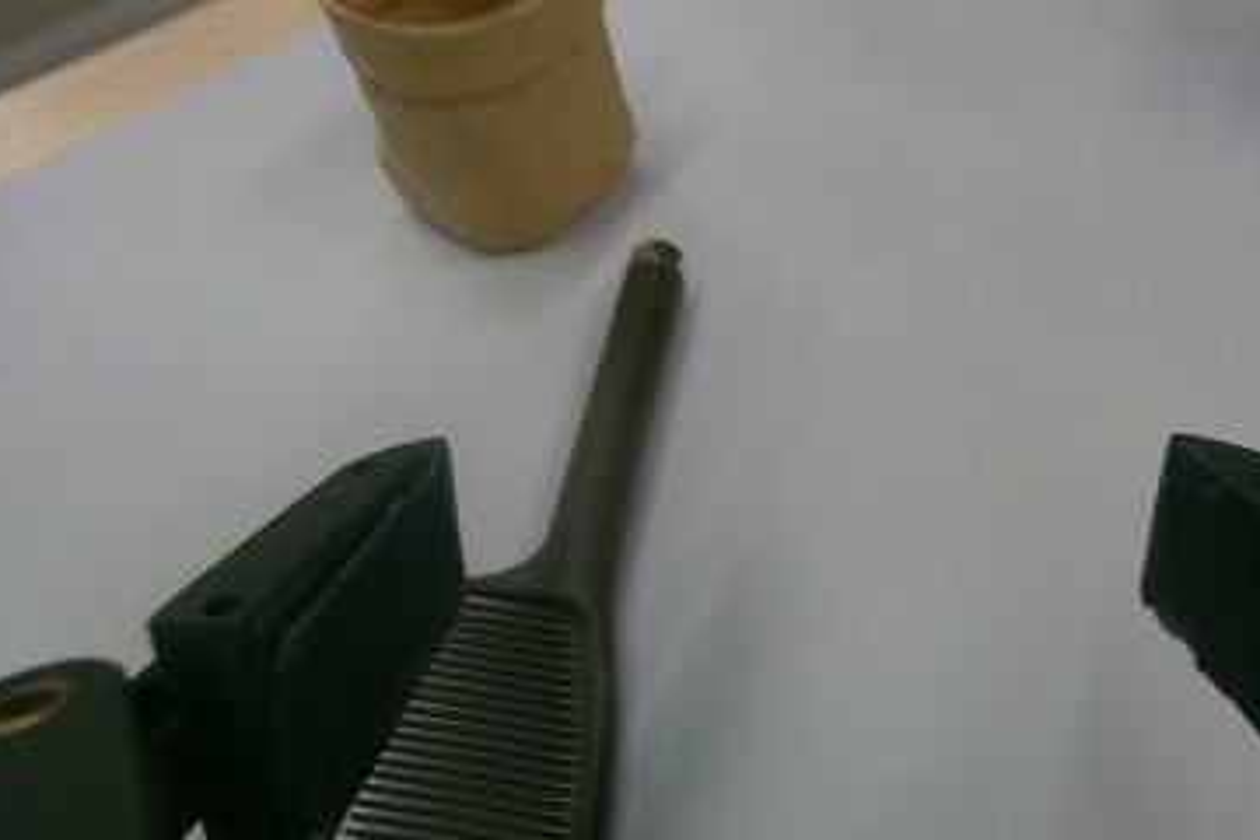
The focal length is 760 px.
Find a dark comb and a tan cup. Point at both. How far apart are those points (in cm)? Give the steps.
Dark comb: pixel (495, 761), depth ≈ 15.4 cm
Tan cup: pixel (491, 82), depth ≈ 20.5 cm
Gap in the image plane ≈ 16.2 cm
Depth gap = 20.5 - 15.4 = 5.1 cm
Straight-line distance = √(gap in the image plane² + depth gap²) = √(16.2² + 5.1²) = 17.0 cm
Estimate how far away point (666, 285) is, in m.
0.225
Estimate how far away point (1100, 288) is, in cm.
25.4
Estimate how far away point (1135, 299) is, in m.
0.252
